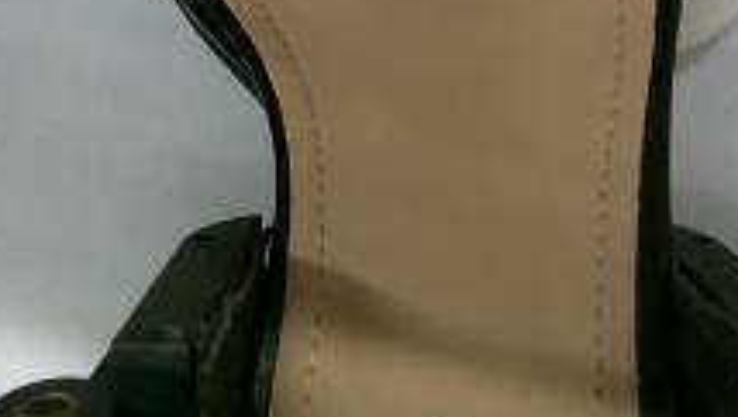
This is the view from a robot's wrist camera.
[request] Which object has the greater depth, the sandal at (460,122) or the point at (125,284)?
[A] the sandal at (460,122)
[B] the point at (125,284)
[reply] B
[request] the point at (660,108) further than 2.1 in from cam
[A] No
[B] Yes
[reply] B
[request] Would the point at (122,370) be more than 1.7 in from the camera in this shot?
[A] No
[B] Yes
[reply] B
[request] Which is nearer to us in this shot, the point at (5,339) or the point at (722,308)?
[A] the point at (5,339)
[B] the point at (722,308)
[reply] B
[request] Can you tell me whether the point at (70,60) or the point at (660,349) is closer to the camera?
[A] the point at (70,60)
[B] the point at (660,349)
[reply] B
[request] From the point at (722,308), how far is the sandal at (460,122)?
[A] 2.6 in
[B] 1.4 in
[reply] B
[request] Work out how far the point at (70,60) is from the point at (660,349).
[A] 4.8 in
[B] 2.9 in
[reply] A
